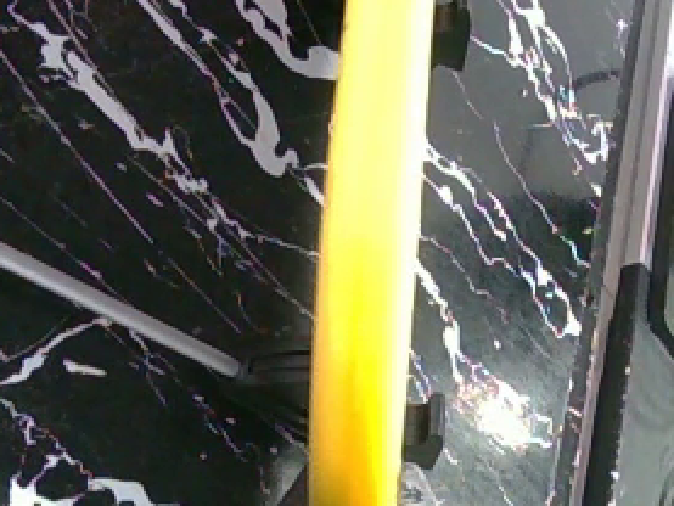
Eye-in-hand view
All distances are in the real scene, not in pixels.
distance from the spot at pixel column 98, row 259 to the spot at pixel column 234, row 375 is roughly 47 mm
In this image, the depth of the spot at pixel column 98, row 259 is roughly 235 mm.
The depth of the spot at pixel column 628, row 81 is 533 mm.
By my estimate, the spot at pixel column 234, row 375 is 253 mm from the camera.
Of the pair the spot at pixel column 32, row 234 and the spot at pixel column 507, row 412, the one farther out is the spot at pixel column 507, row 412.
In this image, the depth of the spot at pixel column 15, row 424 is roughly 206 mm.
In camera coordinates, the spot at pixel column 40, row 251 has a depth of 223 mm.
